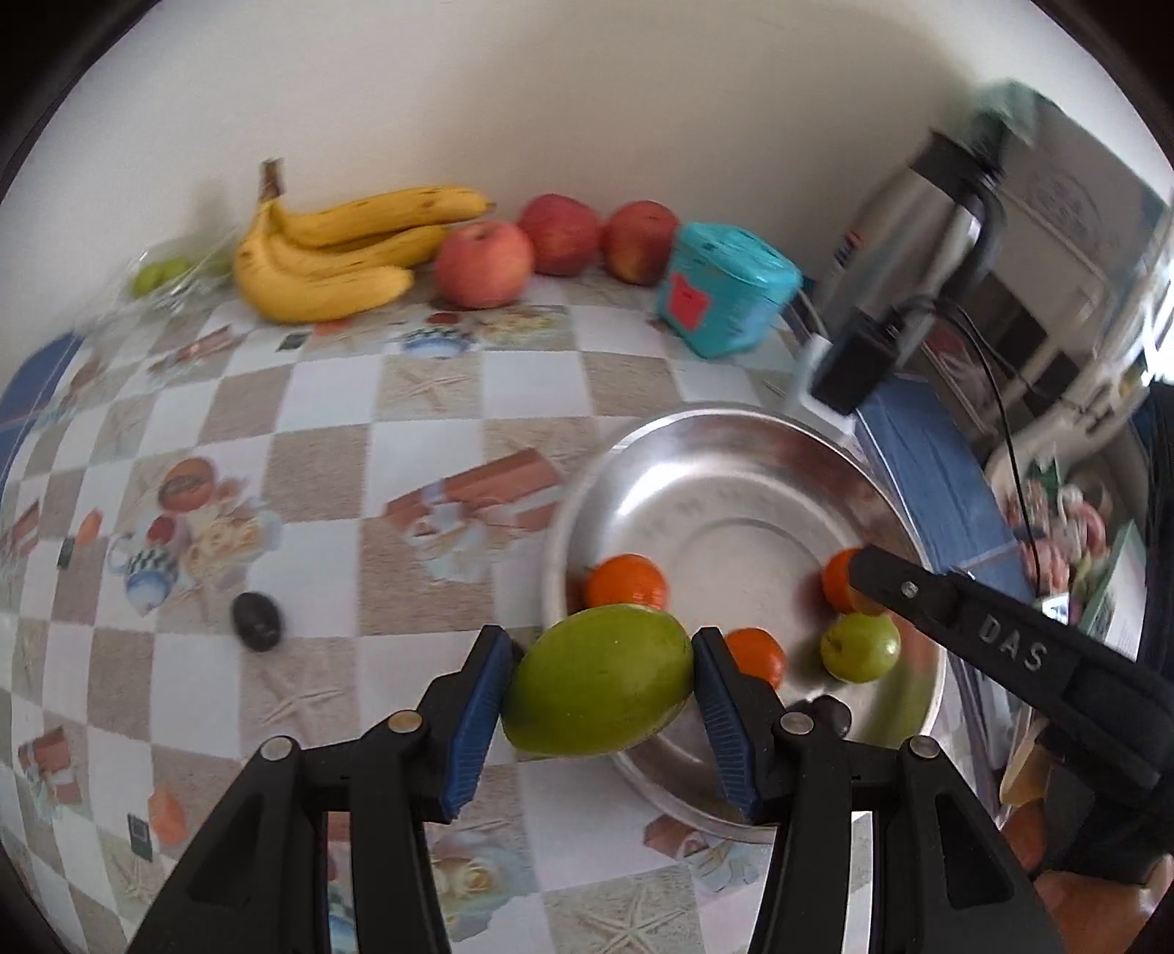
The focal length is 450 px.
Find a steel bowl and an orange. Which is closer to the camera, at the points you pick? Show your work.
Steel bowl: at (739, 501), depth ≈ 25.8 cm
Orange: at (629, 577), depth ≈ 18.8 cm
Depths: 18.8 < 25.8
Answer: orange
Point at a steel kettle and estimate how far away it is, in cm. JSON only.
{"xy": [927, 233], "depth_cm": 25.6}
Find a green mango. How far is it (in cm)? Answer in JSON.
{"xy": [605, 677], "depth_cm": 10.2}
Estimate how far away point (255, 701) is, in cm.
15.2
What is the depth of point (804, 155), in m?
0.329
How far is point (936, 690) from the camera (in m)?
0.181
